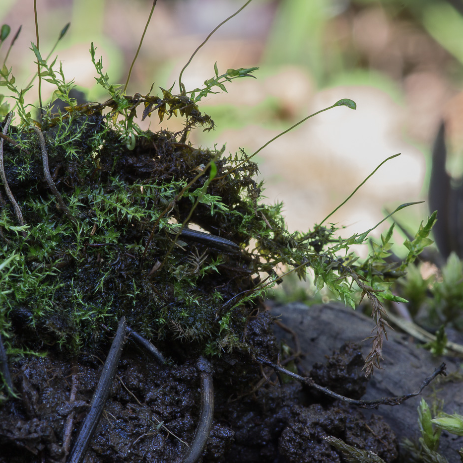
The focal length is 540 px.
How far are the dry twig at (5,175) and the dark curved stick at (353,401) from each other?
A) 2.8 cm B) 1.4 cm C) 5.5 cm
C) 5.5 cm

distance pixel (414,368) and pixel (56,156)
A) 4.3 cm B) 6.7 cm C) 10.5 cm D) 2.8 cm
B) 6.7 cm

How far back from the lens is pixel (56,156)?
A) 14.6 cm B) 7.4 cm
B) 7.4 cm

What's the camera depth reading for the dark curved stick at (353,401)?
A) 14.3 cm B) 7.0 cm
B) 7.0 cm

